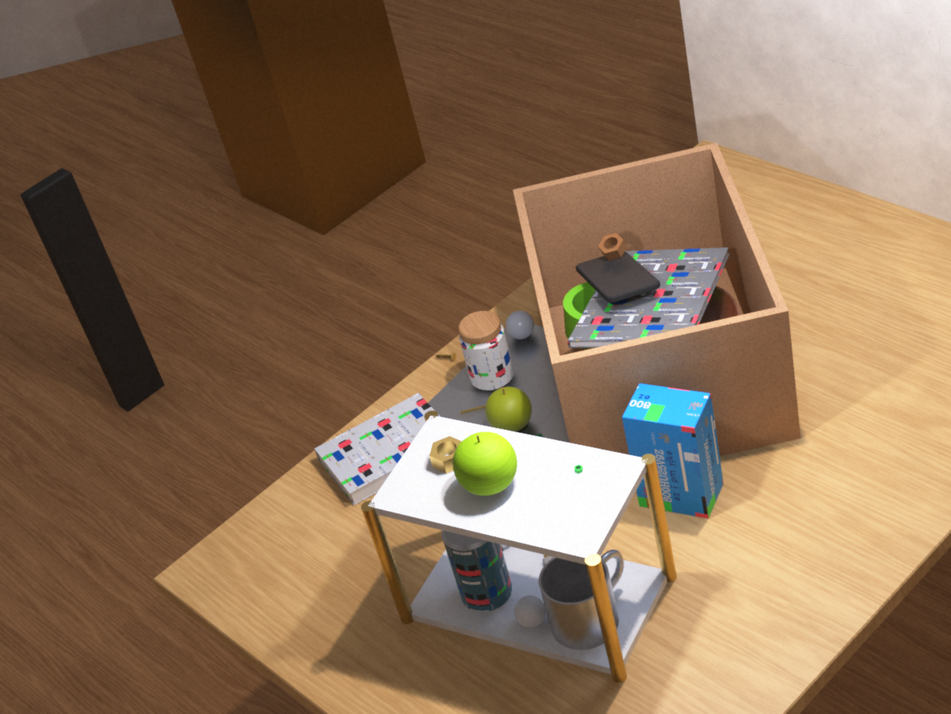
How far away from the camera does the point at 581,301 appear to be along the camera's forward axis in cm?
221.3

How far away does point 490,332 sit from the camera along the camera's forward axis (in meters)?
2.226

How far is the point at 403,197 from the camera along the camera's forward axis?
3.945m

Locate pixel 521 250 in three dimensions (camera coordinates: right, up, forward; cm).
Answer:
(10.8, 24.8, 367.5)

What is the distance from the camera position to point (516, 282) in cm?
358.5

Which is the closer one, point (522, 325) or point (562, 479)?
point (562, 479)

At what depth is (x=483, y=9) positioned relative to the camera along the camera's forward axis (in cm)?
460.7

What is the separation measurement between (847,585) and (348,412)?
1.642 meters

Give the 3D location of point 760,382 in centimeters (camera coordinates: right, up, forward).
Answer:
(36.5, -3.3, 202.4)

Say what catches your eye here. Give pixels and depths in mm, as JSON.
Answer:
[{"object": "phone", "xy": [617, 277], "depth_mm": 2153}, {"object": "nut", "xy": [441, 451], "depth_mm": 1896}]

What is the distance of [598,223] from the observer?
231.5 cm

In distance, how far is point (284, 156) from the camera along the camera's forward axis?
3.783 m

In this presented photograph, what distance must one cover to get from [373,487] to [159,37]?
10.070 feet

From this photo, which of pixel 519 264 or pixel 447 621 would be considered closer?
pixel 447 621

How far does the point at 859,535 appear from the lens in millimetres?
1947

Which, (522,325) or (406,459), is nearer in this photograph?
(406,459)

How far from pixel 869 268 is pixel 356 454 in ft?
2.639

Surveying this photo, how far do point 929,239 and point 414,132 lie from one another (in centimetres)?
186.4
